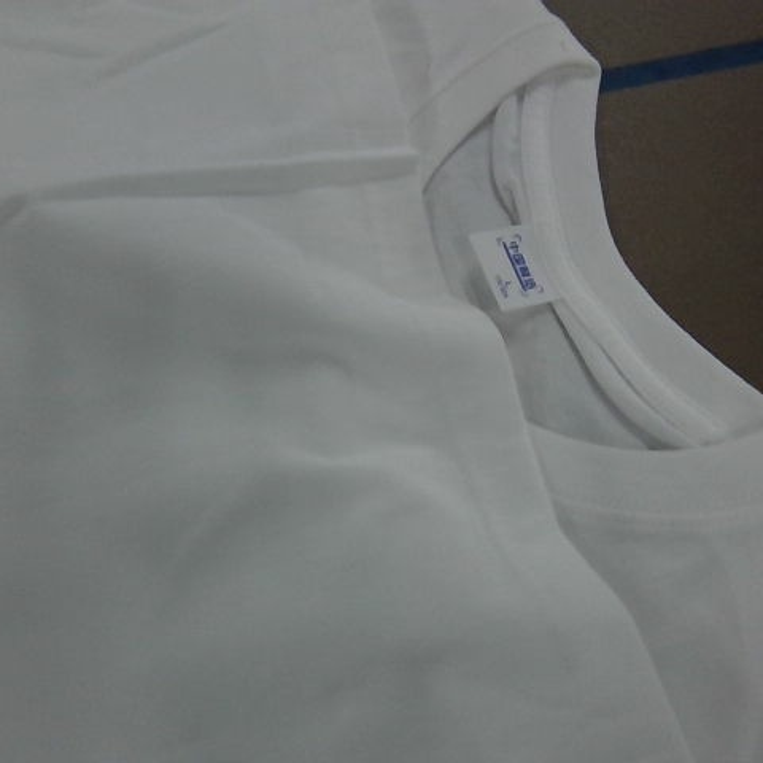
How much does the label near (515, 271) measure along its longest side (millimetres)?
It's 31 millimetres long.
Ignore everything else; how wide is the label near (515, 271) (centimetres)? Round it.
Around 2 centimetres across.
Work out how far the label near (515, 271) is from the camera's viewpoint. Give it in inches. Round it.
Depth: 10 inches.
